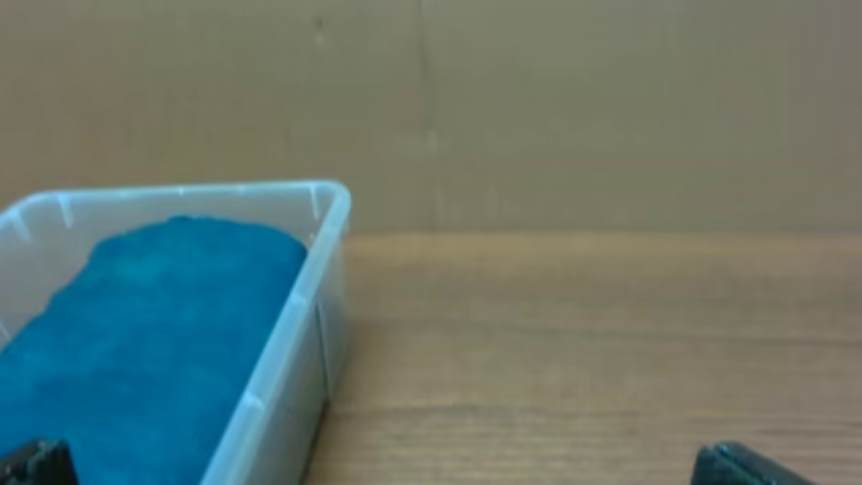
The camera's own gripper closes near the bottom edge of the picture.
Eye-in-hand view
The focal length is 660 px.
<question>would 27 centimetres of forward travel leave the gripper short of the blue cloth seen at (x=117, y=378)
(Y/N)</question>
<answer>N</answer>
<question>left or right to line up w/ the blue cloth? Use a full sentence.</question>
<answer>Relative to the gripper, the blue cloth is on the left.</answer>
